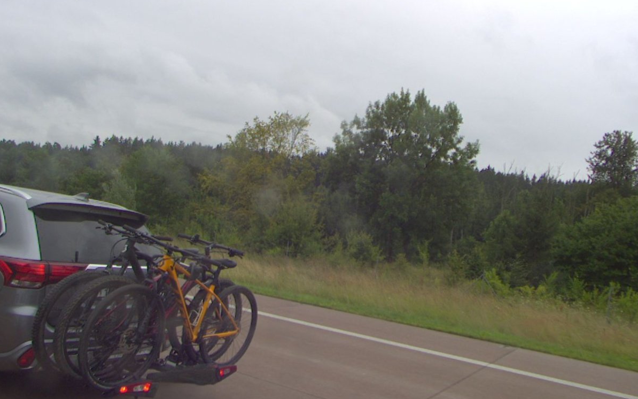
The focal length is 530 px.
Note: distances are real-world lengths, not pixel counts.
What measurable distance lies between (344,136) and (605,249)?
21506 mm

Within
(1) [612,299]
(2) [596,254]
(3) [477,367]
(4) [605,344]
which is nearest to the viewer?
(3) [477,367]

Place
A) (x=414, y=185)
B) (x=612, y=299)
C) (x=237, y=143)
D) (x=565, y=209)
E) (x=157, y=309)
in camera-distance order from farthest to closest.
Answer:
(x=565, y=209)
(x=237, y=143)
(x=414, y=185)
(x=612, y=299)
(x=157, y=309)

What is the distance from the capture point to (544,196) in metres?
44.7

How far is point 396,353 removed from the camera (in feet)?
26.8

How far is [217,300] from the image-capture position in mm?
3359

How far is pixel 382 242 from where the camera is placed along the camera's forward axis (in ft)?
126

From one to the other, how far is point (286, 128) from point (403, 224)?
13242mm

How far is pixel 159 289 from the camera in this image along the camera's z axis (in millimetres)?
3081

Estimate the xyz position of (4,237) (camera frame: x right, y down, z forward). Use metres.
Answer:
(-2.36, 0.28, 3.90)

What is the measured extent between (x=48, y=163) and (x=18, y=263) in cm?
6693

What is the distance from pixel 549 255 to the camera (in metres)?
43.1

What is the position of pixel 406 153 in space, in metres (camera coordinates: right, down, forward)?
(6.31, -3.15, 38.60)

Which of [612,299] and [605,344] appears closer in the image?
[605,344]

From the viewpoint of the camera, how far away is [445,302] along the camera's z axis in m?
18.7

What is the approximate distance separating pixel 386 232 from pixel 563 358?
30.0 metres

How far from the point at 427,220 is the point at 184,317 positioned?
136 feet

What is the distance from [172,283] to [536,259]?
1803 inches

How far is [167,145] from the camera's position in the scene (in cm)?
4734

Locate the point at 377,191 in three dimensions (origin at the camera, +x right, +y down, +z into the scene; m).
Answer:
(4.70, -0.56, 42.69)

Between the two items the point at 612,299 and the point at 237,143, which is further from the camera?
the point at 237,143

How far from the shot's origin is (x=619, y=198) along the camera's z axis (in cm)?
3473

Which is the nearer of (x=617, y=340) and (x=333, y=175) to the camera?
(x=617, y=340)
